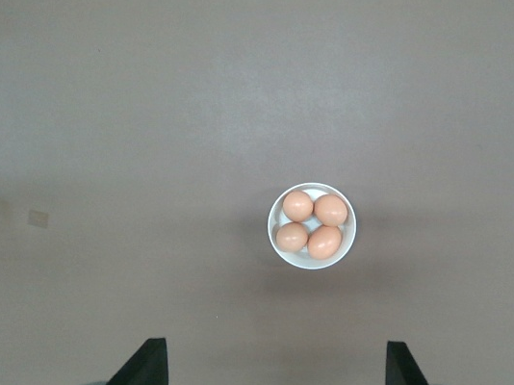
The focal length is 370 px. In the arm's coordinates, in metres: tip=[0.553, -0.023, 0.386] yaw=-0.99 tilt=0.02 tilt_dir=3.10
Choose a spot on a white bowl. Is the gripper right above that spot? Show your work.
White bowl: at (300, 259)
Where the gripper would land: (297, 223)
Gap right in the picture ≈ 0.003 m
Gap up in the picture ≈ -0.051 m
Picture right, in the arm's axes = (cos(yaw), sin(yaw)) = (cos(-0.99), sin(-0.99)) = (0.549, -0.836)
Picture up, in the arm's axes = (-sin(yaw), cos(yaw)) = (0.836, 0.549)
Move = gap right × picture right + gap up × picture up = 0.003 × (0.549, -0.836) + (-0.051) × (0.836, 0.549) = (-0.041, -0.031) m
New position = tip + move = (0.553, -0.023) + (-0.041, -0.031) = (0.512, -0.054) m
Length of the move = √((-0.041)² + (-0.031)²) = 0.051 m
Lined up (within 0.02 m)? 0.051 ≥ 0.02, so no
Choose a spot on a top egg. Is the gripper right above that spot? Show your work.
Top egg: at (296, 204)
Where the gripper would land: (297, 223)
Gap right in the picture ≈ 0.001 m
Gap up in the picture ≈ 0.028 m
Picture right, in the arm's axes = (cos(yaw), sin(yaw)) = (cos(-0.99), sin(-0.99)) = (0.549, -0.836)
Picture up, in the arm's axes = (-sin(yaw), cos(yaw)) = (0.836, 0.549)
Move = gap right × picture right + gap up × picture up = 0.001 × (0.549, -0.836) + 0.028 × (0.836, 0.549) = (0.024, 0.015) m
New position = tip + move = (0.553, -0.023) + (0.024, 0.015) = (0.577, -0.008) m
Length of the move = √(0.024² + 0.015²) = 0.028 m
Lined up (within 0.02 m)? 0.028 ≥ 0.02, so no
